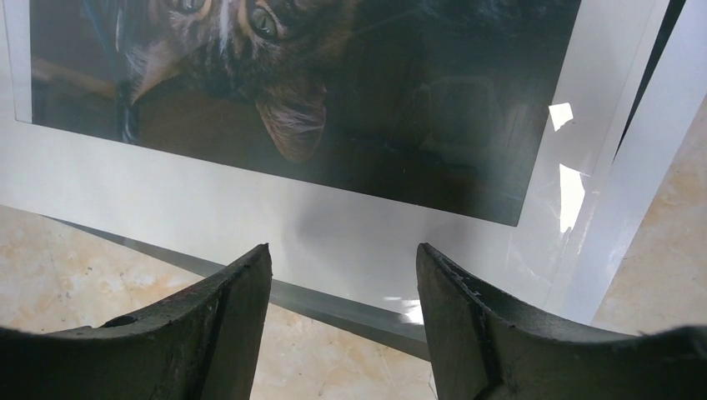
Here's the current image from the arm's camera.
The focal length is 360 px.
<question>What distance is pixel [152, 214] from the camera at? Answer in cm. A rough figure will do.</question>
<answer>18</answer>
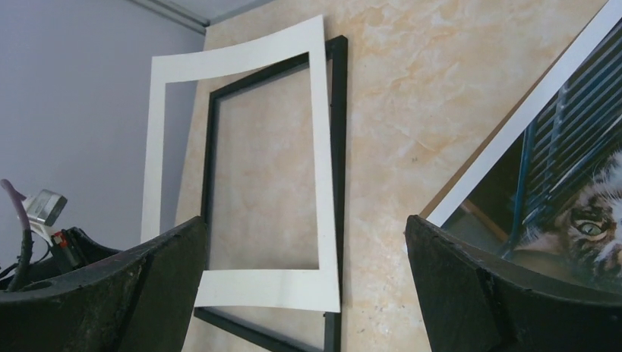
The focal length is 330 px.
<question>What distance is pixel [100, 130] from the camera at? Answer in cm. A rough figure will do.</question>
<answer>67</answer>
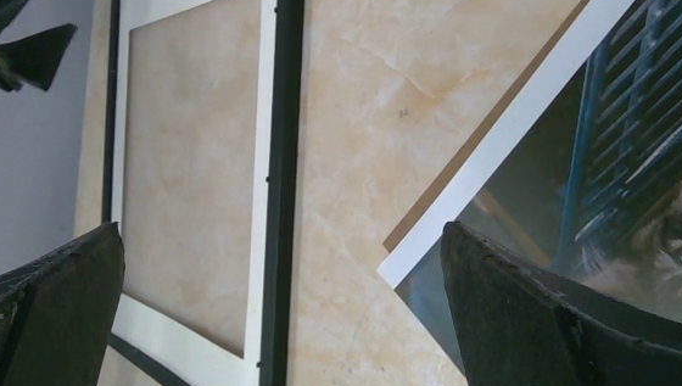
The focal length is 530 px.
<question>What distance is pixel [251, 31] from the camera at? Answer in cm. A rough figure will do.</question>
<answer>43</answer>
